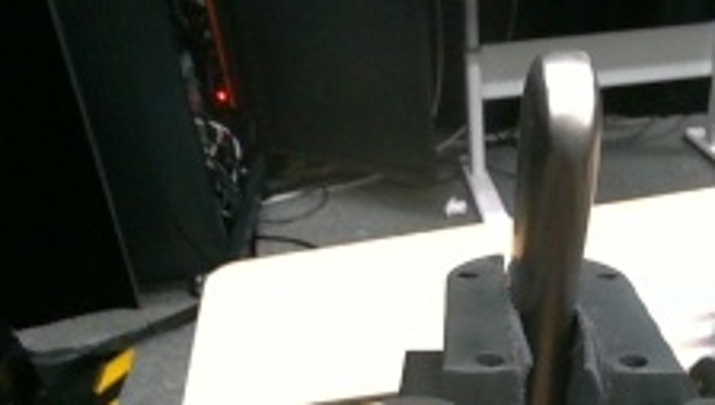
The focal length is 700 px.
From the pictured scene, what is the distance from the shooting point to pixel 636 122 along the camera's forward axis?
87.65 inches

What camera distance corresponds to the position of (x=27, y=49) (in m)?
1.193

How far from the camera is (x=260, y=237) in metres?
1.873

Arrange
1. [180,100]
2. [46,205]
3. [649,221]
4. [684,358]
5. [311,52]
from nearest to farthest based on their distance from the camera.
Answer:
[684,358] < [649,221] < [46,205] < [180,100] < [311,52]

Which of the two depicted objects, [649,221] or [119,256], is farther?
[119,256]

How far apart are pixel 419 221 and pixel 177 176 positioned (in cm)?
63.1

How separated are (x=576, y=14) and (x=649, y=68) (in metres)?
0.265

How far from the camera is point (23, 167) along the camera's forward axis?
1.270m

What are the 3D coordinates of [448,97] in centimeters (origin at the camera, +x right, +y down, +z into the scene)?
(27.3, -30.6, 206.0)

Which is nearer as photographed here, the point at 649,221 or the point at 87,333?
the point at 649,221

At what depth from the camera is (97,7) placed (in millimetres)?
1341

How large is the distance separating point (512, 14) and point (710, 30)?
55.2cm

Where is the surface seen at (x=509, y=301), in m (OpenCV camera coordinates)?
(0.021, 0.014, 0.093)

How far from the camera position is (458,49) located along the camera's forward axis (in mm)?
1984

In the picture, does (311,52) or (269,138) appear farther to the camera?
(269,138)

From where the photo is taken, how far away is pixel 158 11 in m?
1.357

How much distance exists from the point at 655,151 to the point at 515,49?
570mm

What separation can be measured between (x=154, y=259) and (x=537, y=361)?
155.5cm

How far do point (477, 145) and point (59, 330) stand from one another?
1.110 m

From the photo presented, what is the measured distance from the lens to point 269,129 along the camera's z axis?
2.066m

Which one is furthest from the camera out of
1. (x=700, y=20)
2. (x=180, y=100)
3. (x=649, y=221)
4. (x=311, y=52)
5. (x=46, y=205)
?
(x=700, y=20)

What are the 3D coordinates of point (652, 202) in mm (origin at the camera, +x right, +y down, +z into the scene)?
(247, -1, 553)

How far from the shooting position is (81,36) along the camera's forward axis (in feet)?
4.449
